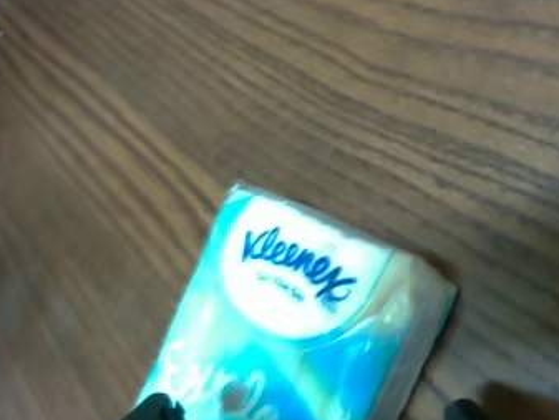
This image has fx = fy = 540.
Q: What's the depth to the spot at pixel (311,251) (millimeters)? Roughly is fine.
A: 109
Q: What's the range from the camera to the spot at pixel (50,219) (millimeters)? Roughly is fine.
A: 206
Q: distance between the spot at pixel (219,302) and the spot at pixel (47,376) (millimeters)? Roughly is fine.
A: 101
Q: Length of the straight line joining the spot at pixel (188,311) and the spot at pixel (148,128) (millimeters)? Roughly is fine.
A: 87
